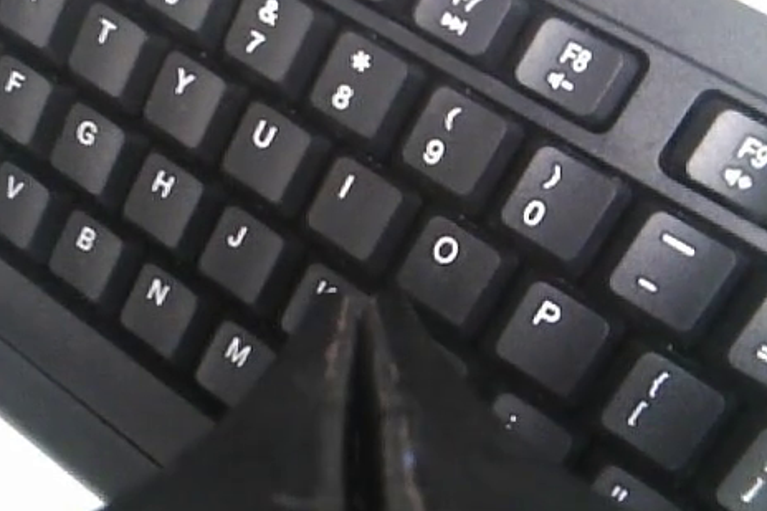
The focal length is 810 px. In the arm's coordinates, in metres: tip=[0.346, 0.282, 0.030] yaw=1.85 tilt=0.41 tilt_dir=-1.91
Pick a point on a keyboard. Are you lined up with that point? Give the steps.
Keyboard: at (176, 76)
Where the gripper would land: (398, 348)
Error right in the image ≈ -0.045 m
Error up in the image ≈ 0.045 m
Image right, in the arm's axes = (cos(yaw), sin(yaw)) = (cos(1.85), sin(1.85)) = (-0.276, 0.961)
Image up, in the arm's axes = (-sin(yaw), cos(yaw)) = (-0.961, -0.276)
Move = error right × image right + error up × image up = -0.045 × (-0.276, 0.961) + 0.045 × (-0.961, -0.276) = (-0.031, -0.056) m
New position = tip + move = (0.346, 0.282) + (-0.031, -0.056) = (0.315, 0.226) m
Distance to move = √((-0.031)² + (-0.056)²) = 0.064 m
Lined up (within 0.02 m)? 0.064 ≥ 0.02, so no
